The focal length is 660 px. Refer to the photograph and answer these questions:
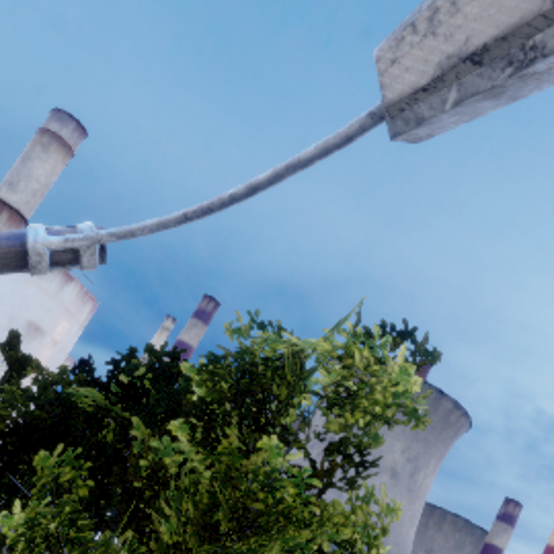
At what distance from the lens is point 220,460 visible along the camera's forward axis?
9.11 meters

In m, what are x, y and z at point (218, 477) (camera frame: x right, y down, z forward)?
(-0.73, 2.38, 7.55)

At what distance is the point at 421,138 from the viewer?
8.65 ft

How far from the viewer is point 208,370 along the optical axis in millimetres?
8727

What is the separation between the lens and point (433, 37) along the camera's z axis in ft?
7.63

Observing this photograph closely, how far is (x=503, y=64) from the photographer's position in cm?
218

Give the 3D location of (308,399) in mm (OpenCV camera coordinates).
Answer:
(400, 1922, 10234)

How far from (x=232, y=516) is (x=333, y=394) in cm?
263

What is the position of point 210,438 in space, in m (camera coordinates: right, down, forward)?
(-1.05, 2.44, 9.61)

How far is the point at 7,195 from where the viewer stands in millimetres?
74301

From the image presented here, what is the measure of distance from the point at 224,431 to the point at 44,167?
75.2 metres

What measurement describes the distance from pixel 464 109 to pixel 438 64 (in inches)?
7.3

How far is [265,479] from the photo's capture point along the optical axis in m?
8.15

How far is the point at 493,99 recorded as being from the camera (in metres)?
2.34

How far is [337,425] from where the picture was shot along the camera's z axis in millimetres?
9647
